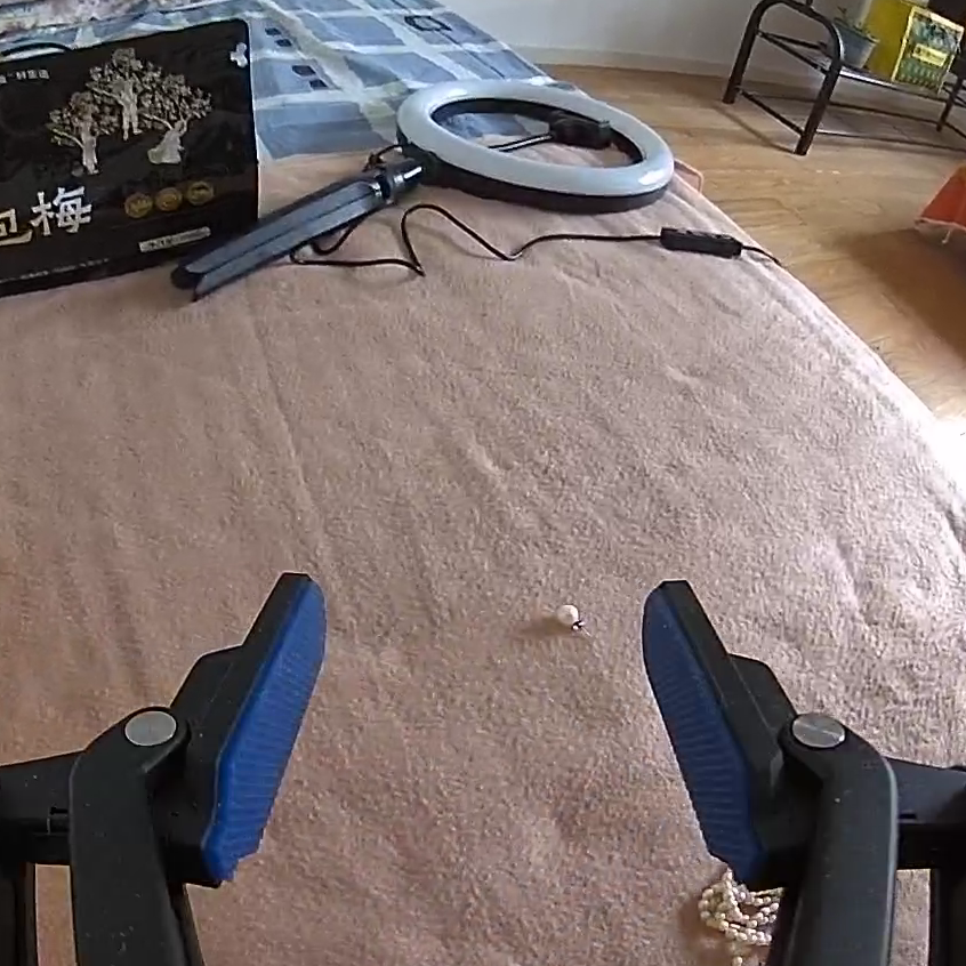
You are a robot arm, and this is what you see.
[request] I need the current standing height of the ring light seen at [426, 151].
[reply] about 3.4 cm
